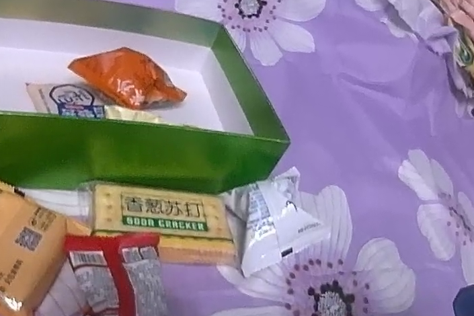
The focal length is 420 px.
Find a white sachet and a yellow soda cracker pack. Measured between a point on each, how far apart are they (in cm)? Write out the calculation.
White sachet: at (271, 219), depth ≈ 29.1 cm
Yellow soda cracker pack: at (164, 219), depth ≈ 28.8 cm
Difference in the image plane ≈ 7.6 cm
Depth difference = 29.1 - 28.8 = 0.3 cm
Total distance = √(difference in the image plane² + depth difference²) = √(7.6² + 0.3²) = 7.6 cm
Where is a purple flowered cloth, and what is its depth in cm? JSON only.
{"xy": [317, 307], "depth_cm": 29.9}
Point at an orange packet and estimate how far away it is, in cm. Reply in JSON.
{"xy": [127, 80], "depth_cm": 33.6}
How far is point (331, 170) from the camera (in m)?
0.424
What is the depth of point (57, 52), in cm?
40.2
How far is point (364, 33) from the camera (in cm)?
58.8
